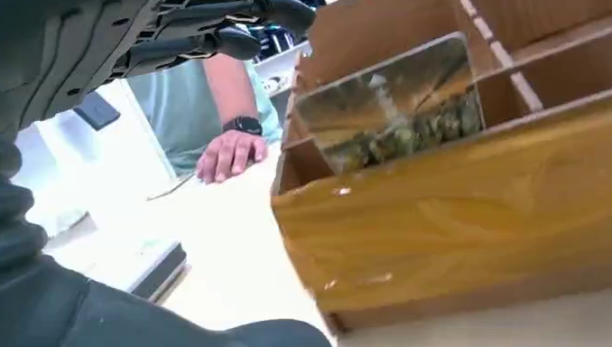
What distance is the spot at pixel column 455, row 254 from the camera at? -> 14 centimetres.
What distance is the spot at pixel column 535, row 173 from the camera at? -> 12 centimetres.
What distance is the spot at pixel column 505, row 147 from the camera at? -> 12 centimetres.
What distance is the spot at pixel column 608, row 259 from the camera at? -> 13 centimetres.
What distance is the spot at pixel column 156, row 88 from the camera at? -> 90 centimetres.
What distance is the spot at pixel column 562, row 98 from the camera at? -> 14 centimetres.
